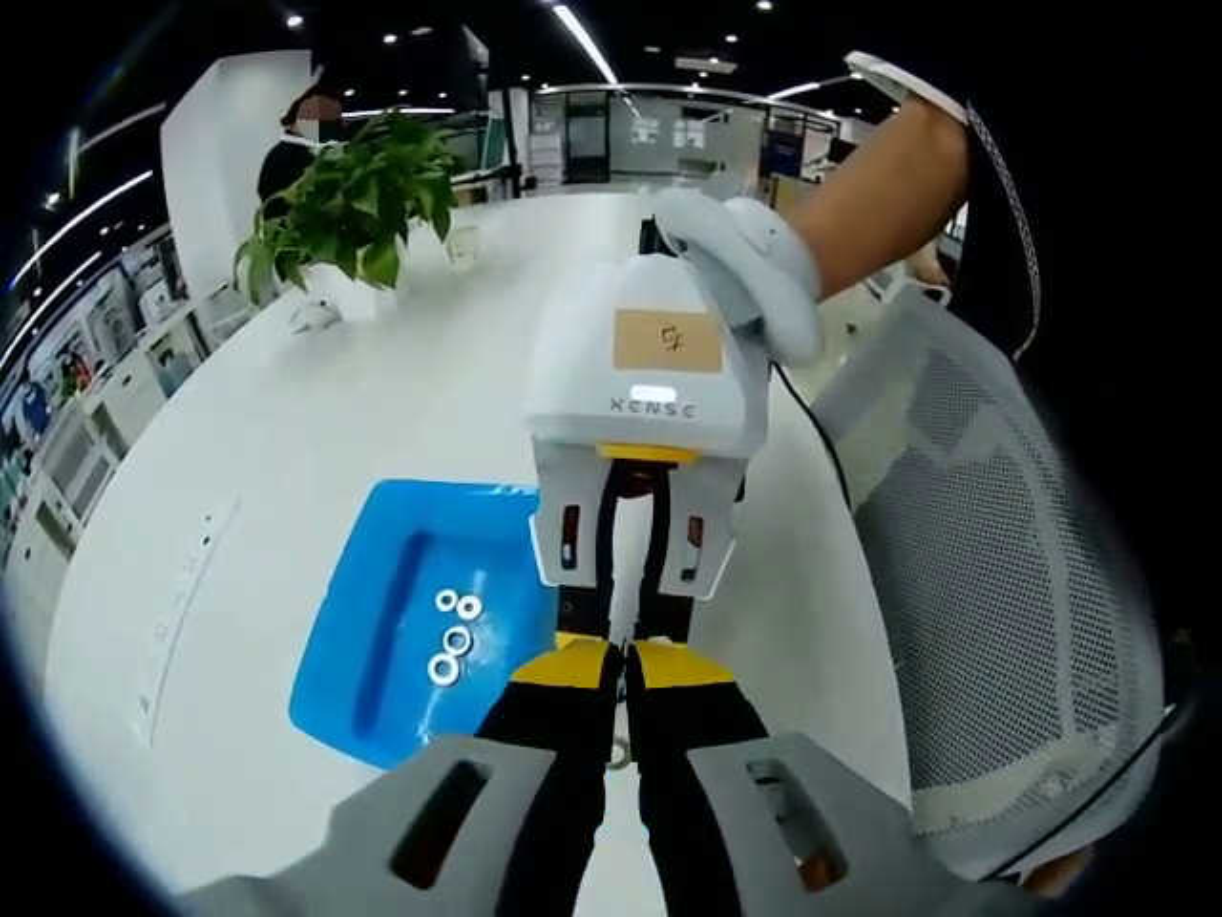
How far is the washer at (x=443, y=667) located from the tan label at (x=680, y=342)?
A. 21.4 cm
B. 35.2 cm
A

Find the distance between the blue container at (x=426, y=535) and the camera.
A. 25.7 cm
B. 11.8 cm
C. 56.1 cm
A

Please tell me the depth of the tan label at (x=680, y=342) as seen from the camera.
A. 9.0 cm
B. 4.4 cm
A

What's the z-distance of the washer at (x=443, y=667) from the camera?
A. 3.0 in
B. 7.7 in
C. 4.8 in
B

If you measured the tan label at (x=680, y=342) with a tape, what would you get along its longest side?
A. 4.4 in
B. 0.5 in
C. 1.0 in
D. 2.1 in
C

